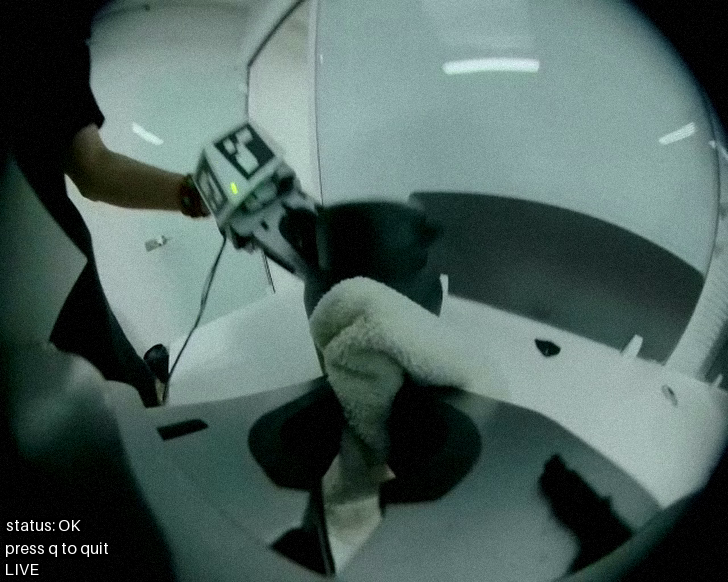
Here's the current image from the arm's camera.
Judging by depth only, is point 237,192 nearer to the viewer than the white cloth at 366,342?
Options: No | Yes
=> No
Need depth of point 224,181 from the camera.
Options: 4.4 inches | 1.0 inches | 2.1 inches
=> 4.4 inches
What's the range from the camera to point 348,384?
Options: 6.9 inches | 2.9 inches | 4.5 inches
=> 2.9 inches
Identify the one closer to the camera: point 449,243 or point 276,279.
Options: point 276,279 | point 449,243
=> point 449,243
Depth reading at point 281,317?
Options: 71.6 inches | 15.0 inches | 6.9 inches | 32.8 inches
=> 15.0 inches
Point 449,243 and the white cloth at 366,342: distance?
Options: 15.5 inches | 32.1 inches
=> 15.5 inches
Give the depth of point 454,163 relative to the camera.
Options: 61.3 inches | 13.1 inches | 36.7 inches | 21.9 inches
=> 13.1 inches
